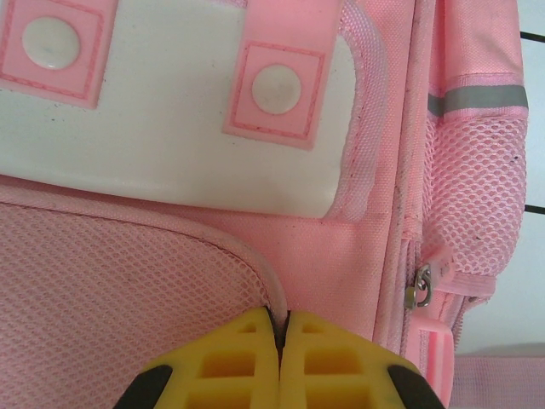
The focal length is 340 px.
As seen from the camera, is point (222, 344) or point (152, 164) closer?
point (222, 344)

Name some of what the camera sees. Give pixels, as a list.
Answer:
- mesh pocket (111, 290)

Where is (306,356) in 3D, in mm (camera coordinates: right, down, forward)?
(7, 31, 69)

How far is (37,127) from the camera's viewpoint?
9.2cm

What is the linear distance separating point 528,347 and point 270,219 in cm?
17.8

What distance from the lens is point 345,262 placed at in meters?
0.108

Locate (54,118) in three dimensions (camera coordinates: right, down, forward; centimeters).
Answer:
(-6.0, -2.4, 9.2)

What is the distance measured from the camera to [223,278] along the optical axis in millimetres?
96

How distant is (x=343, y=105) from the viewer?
102 mm

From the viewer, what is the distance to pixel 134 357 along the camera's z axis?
0.092 metres

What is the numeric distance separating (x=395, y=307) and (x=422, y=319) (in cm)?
1.7

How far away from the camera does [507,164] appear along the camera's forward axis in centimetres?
12.3

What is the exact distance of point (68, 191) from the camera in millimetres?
97

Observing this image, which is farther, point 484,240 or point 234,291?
point 484,240

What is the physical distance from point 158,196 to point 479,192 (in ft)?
0.368

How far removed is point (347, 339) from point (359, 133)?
6.1 cm

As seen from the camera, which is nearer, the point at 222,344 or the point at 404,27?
the point at 222,344

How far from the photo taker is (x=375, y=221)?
109 mm
